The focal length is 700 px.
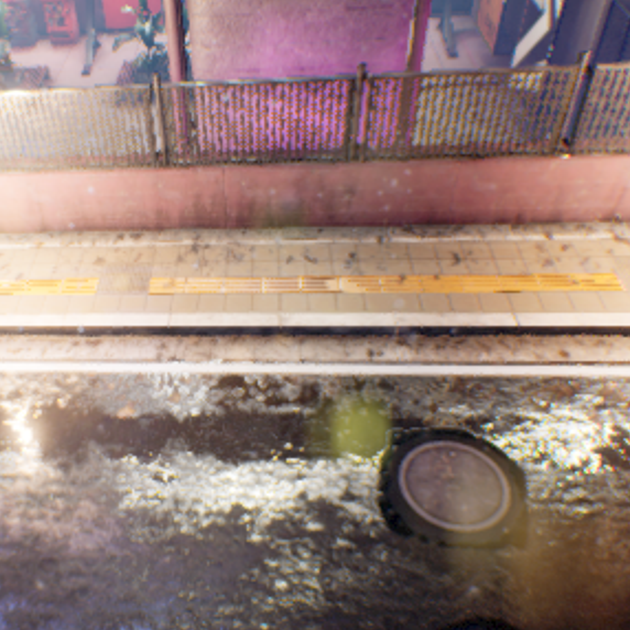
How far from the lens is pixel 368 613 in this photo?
6.45 metres

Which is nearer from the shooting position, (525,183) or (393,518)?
(393,518)

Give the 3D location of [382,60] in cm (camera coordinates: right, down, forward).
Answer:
(84, -359, 1034)

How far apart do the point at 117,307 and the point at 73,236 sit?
1756 mm

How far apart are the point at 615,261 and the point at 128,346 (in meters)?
6.28

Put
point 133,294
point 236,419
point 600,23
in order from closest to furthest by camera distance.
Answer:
point 236,419, point 133,294, point 600,23

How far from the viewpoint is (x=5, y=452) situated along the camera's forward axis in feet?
24.1

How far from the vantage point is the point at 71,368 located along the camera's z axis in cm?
829

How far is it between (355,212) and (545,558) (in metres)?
4.99

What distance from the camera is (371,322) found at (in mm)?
8870

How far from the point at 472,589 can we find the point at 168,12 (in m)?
8.28

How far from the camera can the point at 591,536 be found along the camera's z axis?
7217 millimetres

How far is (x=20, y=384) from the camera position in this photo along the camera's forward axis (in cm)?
806

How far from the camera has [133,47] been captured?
2963cm

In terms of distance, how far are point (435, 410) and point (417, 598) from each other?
220 centimetres

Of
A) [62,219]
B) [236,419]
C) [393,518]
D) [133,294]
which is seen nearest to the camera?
[393,518]

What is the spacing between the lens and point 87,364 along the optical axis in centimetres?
836

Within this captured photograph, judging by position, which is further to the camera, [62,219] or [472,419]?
[62,219]

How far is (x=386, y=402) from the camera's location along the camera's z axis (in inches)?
325

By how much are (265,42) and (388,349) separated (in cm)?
466

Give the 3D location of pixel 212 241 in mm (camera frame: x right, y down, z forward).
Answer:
(-1512, -1051, 9941)

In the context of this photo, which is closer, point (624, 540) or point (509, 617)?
point (509, 617)

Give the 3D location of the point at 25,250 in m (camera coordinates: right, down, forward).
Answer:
(-4.23, -0.95, 9.63)
